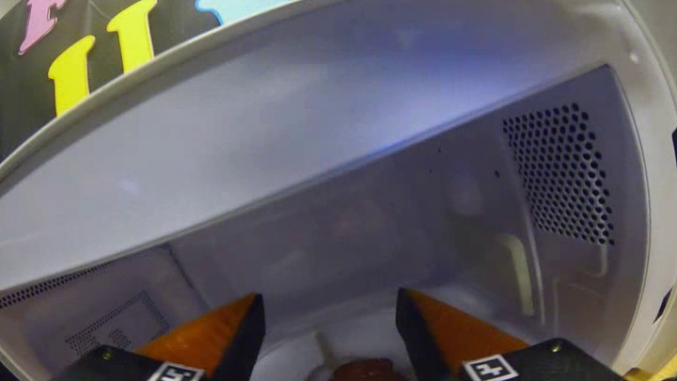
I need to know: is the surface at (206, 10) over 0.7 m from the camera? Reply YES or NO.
NO

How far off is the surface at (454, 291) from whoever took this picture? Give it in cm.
27.1 cm or so.

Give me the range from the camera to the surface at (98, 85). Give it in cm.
I'd say 41.6 cm.

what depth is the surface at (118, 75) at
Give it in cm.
That's 41.9 cm.

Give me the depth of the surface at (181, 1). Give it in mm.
Maybe 426 mm.

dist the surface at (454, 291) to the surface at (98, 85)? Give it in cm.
The distance is about 67.1 cm.

